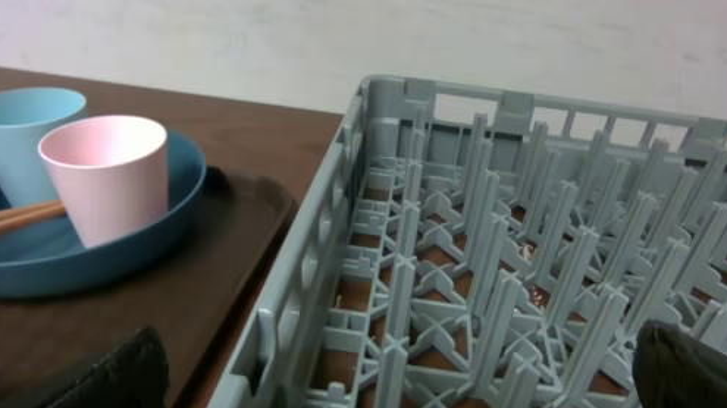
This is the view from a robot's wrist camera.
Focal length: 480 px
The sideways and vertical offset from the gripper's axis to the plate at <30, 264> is 204 millimetres left and 77 millimetres down.
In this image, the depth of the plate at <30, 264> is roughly 267 millimetres.
